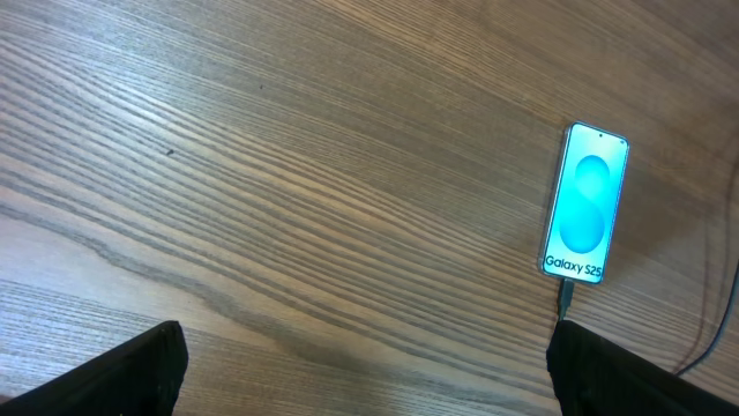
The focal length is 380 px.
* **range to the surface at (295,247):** 0.297 meters
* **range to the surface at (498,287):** 0.339 meters
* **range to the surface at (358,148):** 0.309 meters
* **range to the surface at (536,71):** 0.349 meters
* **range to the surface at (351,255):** 0.307 meters
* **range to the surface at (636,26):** 0.377 meters
